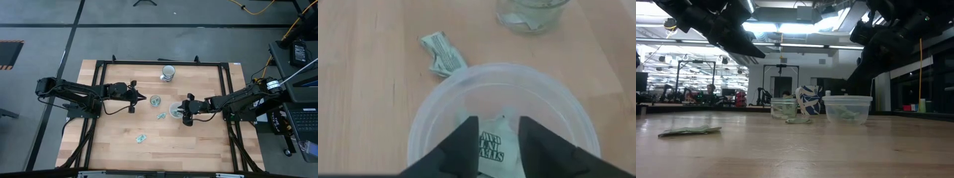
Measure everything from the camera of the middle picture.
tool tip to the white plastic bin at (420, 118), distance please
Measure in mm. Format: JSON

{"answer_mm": 60}

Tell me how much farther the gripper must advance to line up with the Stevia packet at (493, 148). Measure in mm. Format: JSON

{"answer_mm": 51}

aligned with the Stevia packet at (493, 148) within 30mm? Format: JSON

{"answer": false}

